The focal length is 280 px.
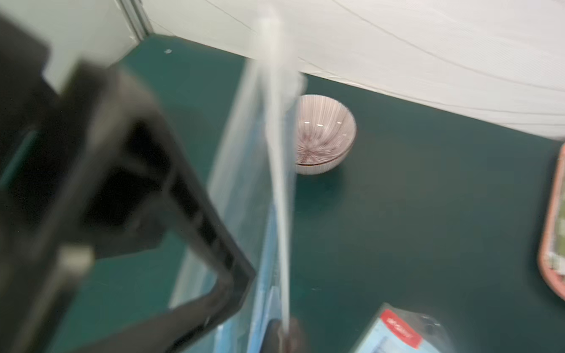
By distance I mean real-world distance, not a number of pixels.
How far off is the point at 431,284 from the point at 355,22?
0.356 m

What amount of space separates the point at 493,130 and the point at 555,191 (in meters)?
0.114

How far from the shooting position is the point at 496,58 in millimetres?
382

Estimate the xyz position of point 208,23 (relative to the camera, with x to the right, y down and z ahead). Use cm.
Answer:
(-14.7, -28.2, 56.0)

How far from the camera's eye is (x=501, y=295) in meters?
0.291

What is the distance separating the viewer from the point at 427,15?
1.271 feet

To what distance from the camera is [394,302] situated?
0.960 feet

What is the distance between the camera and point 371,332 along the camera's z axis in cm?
27.6

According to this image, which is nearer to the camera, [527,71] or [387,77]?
[527,71]

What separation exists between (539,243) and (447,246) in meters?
0.102

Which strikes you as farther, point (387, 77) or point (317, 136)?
point (387, 77)

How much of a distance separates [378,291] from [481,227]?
14.8cm

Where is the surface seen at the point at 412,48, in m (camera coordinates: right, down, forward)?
(0.194, -0.178, 0.425)

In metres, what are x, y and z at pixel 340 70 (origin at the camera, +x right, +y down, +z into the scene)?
(0.103, -0.175, 0.503)

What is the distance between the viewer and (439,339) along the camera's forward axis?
27.0cm

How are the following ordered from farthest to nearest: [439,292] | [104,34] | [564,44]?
[104,34] > [564,44] > [439,292]

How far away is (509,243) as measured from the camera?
1.056ft

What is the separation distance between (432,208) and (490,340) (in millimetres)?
137

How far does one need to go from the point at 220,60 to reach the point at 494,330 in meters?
0.553

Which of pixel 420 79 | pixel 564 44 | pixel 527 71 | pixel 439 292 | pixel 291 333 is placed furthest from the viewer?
pixel 420 79

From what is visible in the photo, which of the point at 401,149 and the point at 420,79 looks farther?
the point at 420,79

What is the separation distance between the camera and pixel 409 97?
1.551 feet

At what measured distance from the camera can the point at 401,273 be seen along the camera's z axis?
12.15 inches
